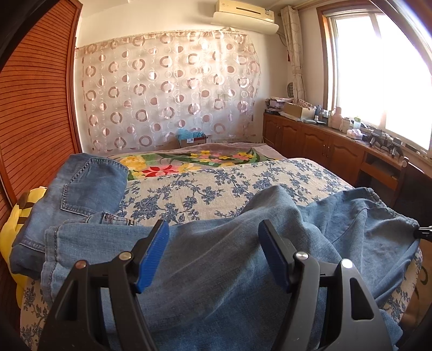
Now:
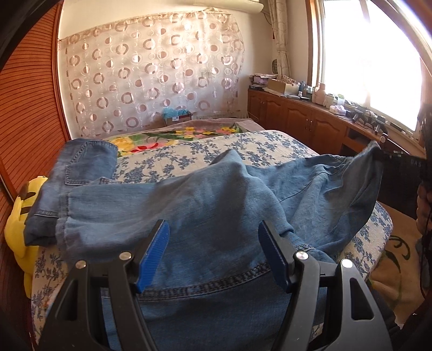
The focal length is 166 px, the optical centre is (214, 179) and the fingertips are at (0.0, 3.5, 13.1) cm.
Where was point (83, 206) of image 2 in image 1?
[77, 253]
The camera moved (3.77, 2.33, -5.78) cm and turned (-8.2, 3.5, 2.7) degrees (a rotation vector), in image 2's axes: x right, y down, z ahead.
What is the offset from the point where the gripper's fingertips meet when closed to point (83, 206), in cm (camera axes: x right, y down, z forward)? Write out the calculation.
Same point in image 1: (77, 253)
Lens distortion: too large to triangulate
Estimated depth ≈ 15.8 cm
Right of the camera ≈ -16.4 cm
Down from the camera ≈ 3.5 cm
Offset = (right, down, depth) - fingertips = (-16.4, 3.5, 15.8) - (0.0, 3.5, 13.1) = (-16.4, 0.0, 2.7) cm
If I closed now, would that point be between the fingertips? no
